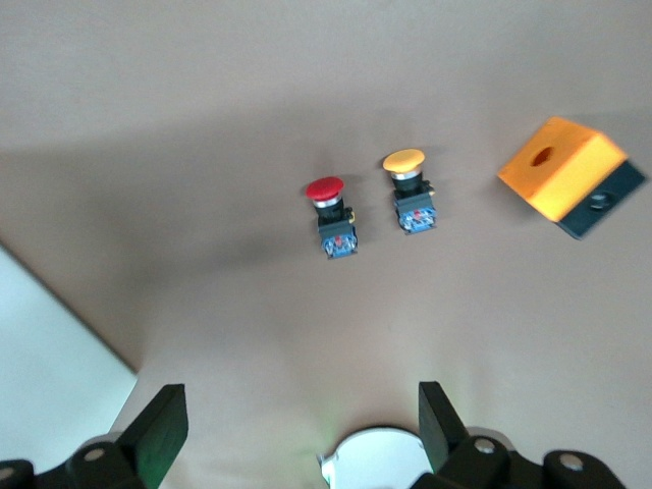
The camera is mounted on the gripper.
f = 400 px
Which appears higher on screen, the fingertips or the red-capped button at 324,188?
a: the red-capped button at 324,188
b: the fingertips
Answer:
a
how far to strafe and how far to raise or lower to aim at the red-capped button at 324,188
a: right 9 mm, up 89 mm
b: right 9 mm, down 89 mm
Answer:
a
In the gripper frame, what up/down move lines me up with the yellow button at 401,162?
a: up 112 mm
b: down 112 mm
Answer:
a
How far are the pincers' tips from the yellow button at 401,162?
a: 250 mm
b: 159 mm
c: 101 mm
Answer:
a
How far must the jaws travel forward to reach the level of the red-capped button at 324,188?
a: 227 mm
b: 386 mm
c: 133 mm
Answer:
a
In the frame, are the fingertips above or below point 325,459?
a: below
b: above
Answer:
b
